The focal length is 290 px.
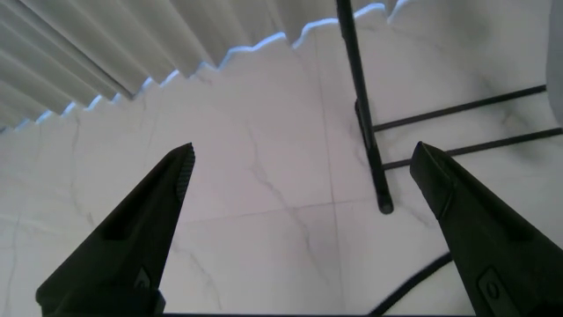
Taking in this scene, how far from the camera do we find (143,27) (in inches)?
46.45

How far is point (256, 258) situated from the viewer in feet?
2.86

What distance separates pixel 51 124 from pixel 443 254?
6.729 ft

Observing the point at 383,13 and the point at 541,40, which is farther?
the point at 383,13

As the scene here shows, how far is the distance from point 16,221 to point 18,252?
194 millimetres

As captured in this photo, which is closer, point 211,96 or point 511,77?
point 511,77

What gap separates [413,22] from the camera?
1096 millimetres

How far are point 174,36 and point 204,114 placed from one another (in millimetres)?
365

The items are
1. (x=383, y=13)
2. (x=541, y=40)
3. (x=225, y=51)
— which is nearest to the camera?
(x=541, y=40)

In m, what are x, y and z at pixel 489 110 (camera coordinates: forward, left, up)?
(0.836, -0.621, 0.144)

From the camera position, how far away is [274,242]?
0.88m

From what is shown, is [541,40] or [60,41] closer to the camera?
[541,40]

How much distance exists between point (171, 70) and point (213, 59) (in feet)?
0.81

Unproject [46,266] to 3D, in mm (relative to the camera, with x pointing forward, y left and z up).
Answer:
(1142, 942, -433)

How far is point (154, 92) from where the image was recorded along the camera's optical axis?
4.804ft

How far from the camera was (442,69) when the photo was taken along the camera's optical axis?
957 millimetres

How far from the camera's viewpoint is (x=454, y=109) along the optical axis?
873 millimetres

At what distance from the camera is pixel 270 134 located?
1079 mm

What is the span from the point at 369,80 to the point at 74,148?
4.851 feet

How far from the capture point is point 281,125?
1.08m

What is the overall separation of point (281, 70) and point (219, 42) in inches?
13.67

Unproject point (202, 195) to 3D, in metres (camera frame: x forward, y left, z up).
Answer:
(1.055, 0.282, -0.132)

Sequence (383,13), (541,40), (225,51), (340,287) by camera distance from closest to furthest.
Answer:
(340,287) → (541,40) → (383,13) → (225,51)
